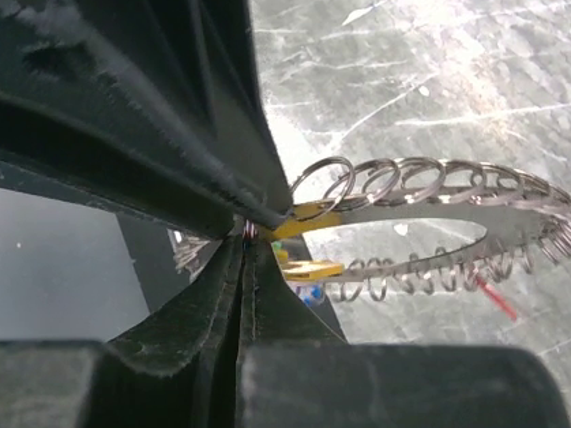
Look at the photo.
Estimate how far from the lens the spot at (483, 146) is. About 15.3 inches.
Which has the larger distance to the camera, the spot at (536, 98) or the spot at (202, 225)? The spot at (536, 98).
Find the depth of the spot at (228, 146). About 4.3 inches.
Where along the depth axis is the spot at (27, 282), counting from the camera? About 20.3 inches.
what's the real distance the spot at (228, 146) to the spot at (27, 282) About 18.9 inches.
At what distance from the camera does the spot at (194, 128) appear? About 3.8 inches.
